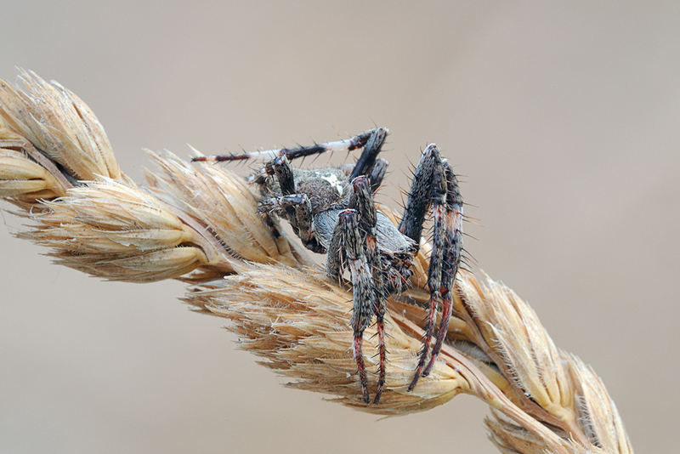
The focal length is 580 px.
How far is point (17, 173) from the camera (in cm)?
2.3
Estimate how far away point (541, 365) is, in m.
0.024
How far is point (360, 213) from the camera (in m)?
0.025
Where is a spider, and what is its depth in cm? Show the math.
Location: (369, 232)
Endpoints: (297, 148), (445, 334)
Span in pixels = sqrt((445 - 297)^2 + (334 - 148)^2) = 238 px
Actual span ≈ 1.1 cm
Depth = focal length * actual span / span in pixels = 580 * 1.1 / 238 = 2.7 cm
